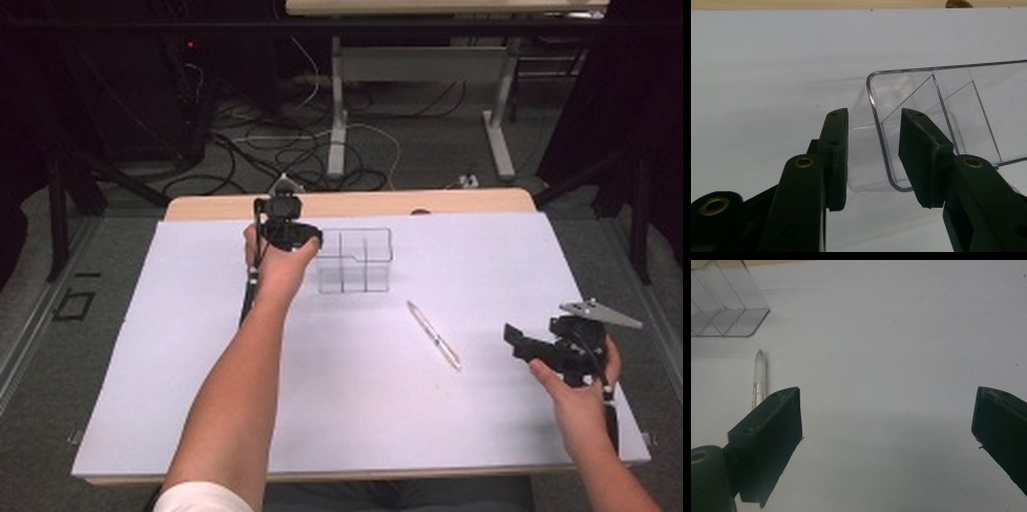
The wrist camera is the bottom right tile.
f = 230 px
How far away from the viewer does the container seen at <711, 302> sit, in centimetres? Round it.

26 centimetres

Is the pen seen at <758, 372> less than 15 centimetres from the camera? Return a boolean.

false

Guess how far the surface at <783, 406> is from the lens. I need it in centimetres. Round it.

8 centimetres

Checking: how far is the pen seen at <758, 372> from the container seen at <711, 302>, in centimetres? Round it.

11 centimetres

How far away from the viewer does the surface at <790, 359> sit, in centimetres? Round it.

25 centimetres

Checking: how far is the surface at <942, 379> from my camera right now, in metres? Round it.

0.20 metres

